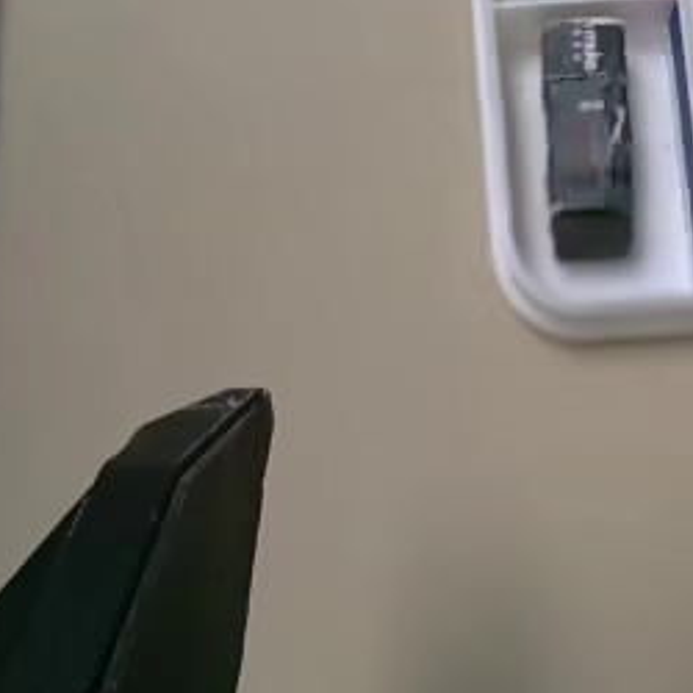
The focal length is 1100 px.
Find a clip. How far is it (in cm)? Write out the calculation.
Position in the image: (586, 148)
Edges: (546, 141), (632, 136)
Span in pixels = √((632 - 546)² + (141 - 136)²) = 86 px
Real span ≈ 1.6 cm
Distance = focal length · real span / span in pixels = 1100 · 1.6 / 86 = 20.5 cm
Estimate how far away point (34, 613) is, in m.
0.08
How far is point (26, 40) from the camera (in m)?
0.22
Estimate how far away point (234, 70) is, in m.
0.22
